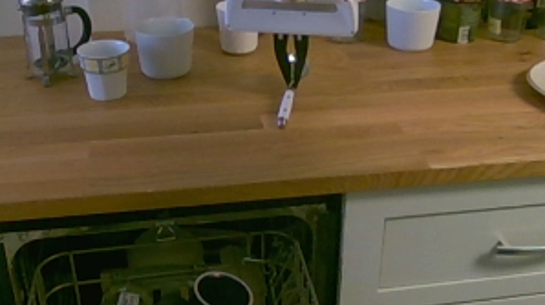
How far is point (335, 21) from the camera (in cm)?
106.5
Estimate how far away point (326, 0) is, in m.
1.049
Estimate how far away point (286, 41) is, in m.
1.109
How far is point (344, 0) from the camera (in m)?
1.037
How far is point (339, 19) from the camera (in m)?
1.062
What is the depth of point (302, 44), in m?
1.106
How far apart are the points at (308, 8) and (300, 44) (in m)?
0.064
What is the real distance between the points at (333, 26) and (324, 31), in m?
0.017
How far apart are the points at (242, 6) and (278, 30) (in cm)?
6.5
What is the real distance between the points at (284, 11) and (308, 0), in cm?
4.0
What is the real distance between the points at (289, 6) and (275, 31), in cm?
4.8
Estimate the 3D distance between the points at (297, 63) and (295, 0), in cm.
11.3
